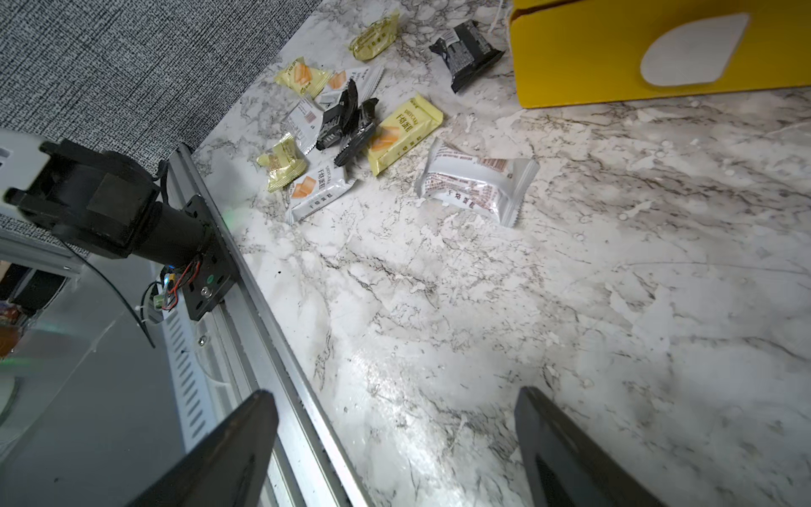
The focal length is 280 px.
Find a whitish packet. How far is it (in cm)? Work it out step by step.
Location: (485, 185)
Endpoints: (427, 161), (524, 194)
Size in the image = sqrt((524 - 427)^2 + (194 - 161)^2) = 102 px
Actual size: about 8.2 cm
Distance from the camera = focal length * actual size / size in the image = 280 * 8.2 / 102 = 22.5 cm
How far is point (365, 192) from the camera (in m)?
0.295
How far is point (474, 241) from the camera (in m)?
0.219
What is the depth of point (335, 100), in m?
0.377
